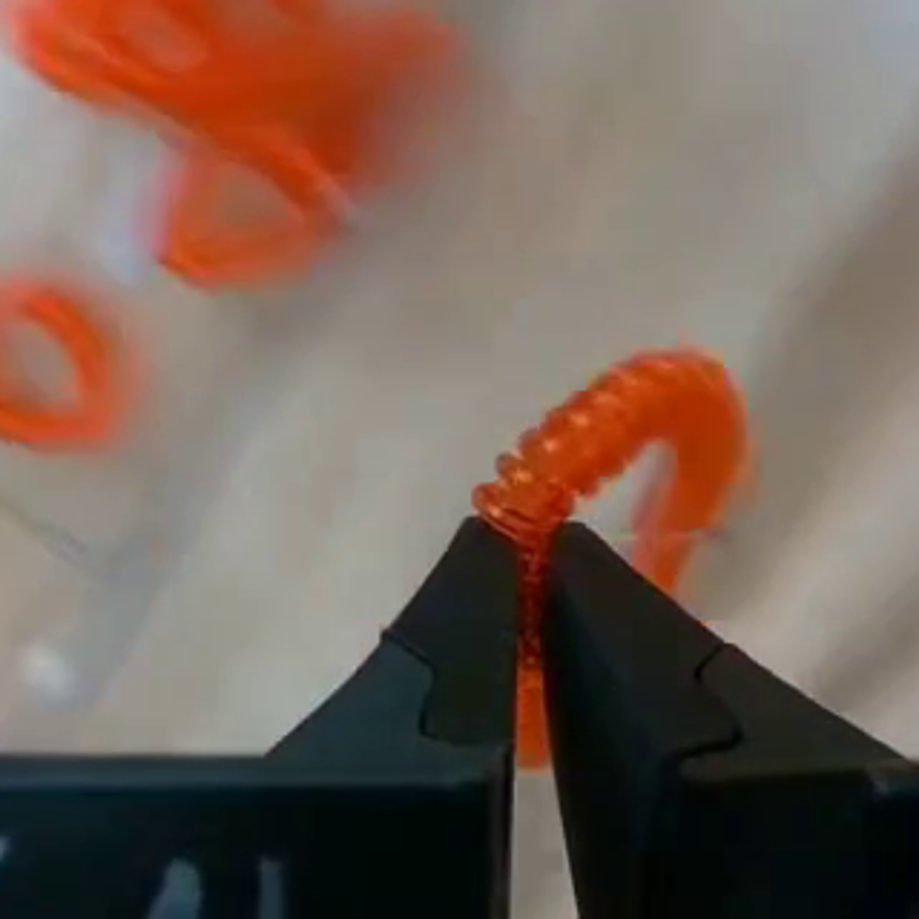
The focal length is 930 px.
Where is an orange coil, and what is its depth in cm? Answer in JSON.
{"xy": [24, 300], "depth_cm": 26.6}
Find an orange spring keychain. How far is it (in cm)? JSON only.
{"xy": [182, 24], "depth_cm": 22.7}
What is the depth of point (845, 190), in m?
0.214
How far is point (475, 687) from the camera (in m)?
0.067
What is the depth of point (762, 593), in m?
0.242
